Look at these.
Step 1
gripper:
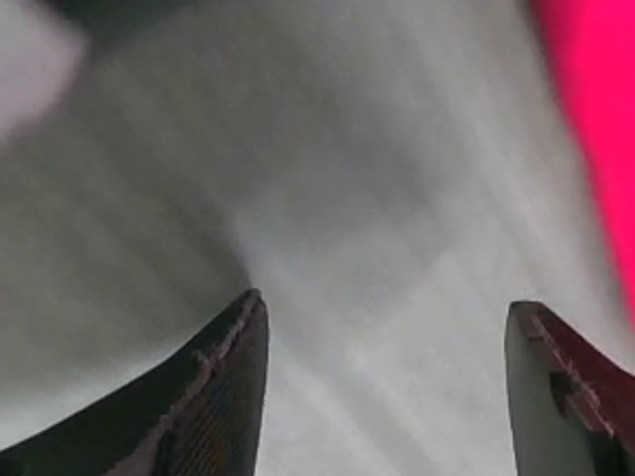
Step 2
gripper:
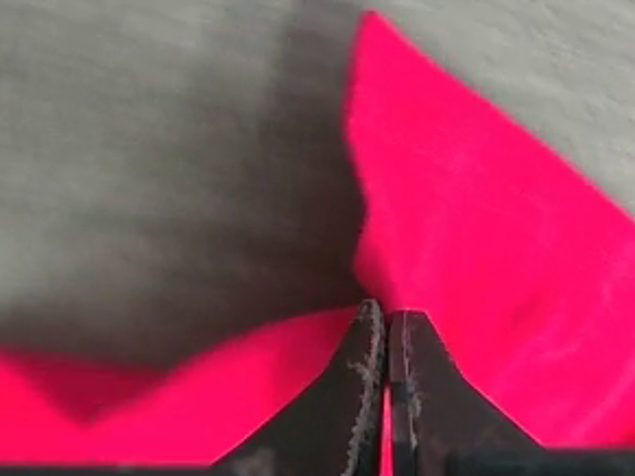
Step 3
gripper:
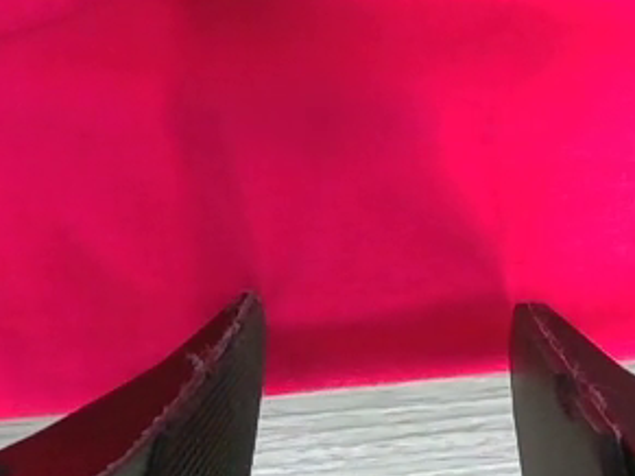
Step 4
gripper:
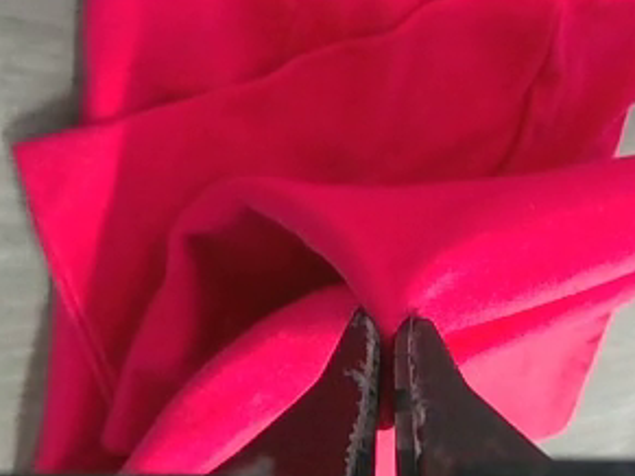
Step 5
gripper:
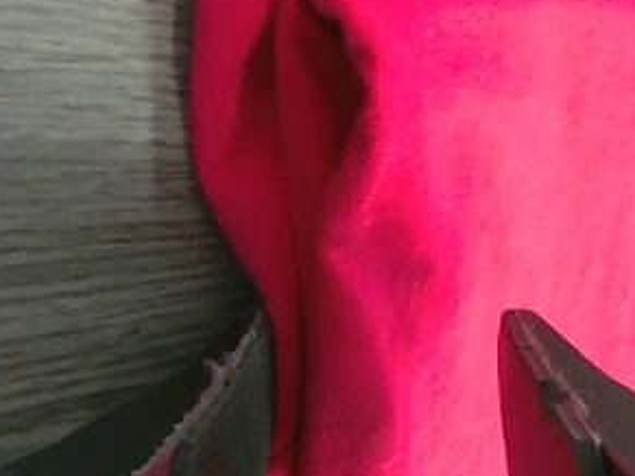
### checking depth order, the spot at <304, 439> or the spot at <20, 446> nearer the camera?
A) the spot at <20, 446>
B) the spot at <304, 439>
A

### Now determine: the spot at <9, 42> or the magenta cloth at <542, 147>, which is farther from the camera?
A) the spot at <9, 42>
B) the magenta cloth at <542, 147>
B

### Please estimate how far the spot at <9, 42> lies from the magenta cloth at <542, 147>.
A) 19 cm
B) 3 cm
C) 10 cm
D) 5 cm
C

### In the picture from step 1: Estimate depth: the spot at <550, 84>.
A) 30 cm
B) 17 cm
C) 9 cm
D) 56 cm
B

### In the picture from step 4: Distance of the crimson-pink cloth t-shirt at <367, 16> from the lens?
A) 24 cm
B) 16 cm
A

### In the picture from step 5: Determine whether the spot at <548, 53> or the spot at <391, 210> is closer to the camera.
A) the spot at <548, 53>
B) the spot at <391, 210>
B

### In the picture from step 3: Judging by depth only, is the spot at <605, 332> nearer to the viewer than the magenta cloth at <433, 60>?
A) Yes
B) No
B

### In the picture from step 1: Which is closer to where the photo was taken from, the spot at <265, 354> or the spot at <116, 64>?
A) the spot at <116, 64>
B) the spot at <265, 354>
A

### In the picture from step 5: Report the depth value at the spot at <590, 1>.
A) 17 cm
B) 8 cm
A

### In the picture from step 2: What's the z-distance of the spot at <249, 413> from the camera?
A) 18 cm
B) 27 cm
A

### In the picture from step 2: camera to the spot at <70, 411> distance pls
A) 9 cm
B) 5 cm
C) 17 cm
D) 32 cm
C

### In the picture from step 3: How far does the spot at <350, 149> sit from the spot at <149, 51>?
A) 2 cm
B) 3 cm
B

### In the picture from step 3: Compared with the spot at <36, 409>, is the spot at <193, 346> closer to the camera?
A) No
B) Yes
B

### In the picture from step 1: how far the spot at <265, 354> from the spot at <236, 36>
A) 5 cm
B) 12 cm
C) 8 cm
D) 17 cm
A

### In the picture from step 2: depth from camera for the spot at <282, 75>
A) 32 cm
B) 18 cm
B

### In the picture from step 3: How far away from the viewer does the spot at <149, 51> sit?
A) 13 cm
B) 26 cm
A

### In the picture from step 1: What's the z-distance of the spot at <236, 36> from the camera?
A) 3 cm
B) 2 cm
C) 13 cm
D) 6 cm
C

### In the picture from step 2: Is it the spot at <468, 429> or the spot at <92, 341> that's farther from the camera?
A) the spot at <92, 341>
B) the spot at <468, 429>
A

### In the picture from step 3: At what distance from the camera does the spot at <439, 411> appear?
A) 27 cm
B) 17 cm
B

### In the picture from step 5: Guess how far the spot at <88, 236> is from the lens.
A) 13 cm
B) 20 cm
A

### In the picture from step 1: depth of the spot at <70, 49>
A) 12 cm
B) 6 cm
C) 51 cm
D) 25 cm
A

